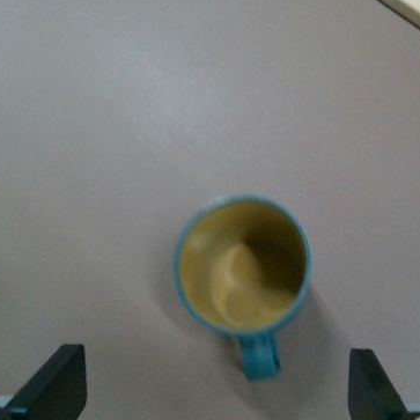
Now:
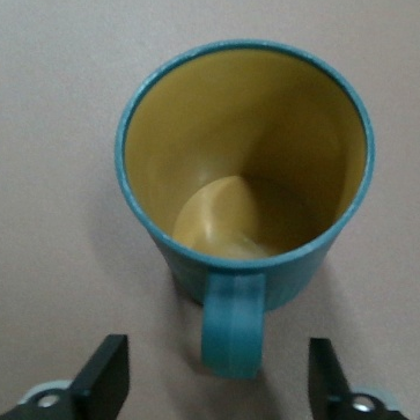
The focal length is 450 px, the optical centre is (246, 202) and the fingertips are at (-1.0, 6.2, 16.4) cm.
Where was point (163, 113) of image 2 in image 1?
[191, 244]
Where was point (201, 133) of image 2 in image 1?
[215, 236]
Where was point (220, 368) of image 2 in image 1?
[257, 381]
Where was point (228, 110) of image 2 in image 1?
[226, 223]
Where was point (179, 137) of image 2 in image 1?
[203, 246]
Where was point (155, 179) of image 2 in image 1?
[195, 275]
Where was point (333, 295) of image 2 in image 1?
[318, 305]
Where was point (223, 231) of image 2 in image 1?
[242, 283]
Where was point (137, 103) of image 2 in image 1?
[180, 247]
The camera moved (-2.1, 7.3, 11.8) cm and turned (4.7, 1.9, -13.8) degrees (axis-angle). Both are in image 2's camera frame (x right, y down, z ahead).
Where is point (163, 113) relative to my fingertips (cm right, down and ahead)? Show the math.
Same point in image 1: (191, 244)
Lens distortion: small
With the camera's turn undone = (191, 244) rotated by (-4.7, -1.9, 13.8) degrees = (162, 265)
Disparity in y = 265 - 113 = 152 px
Pixels from centre = 265 - 202 = 63 px
Depth = (focal length * move down - pixels from centre * move ahead) / disparity = (450 * 7.3 - 63 * 11.8) / 152 = (3285 - 743.4) / 152 = 2541.6 / 152 = 16.7 cm
Right of the camera = (x - centre x) * depth / focal length = (163 - 246) * 16.7 / 450 = -3.1 cm
Down from the camera = (y - centre y) * depth / focal length = (113 - 202) * 16.7 / 450 = -3.3 cm
From the fingertips = (right, down, depth) - fingertips = (-3.1, -3.3, 16.7) - (-1.0, 6.2, 16.4) = (-2.1, -9.5, 0.3) cm
Would the fingertips close on that exact spot? no
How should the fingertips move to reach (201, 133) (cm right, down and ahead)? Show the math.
Same point in image 1: (215, 236)
Lens distortion: small
With the camera's turn undone = (215, 236) rotated by (-4.7, -1.9, 13.8) degrees = (188, 263)
Disparity in y = 263 - 133 = 130 px
Pixels from centre = 263 - 202 = 61 px
Depth = (focal length * move down - pixels from centre * move ahead) / disparity = (450 * 7.3 - 61 * 11.8) / 130 = (3285 - 719.8) / 130 = 2565.2 / 130 = 19.7 cm
Right of the camera = (x - centre x) * depth / focal length = (201 - 246) * 19.7 / 450 = -2.0 cm
Down from the camera = (y - centre y) * depth / focal length = (133 - 202) * 19.7 / 450 = -3.0 cm
From the fingertips = (right, down, depth) - fingertips = (-2.0, -3.0, 19.7) - (-1.0, 6.2, 16.4) = (-1.0, -9.2, 3.3) cm
Would the fingertips close on that exact spot? no
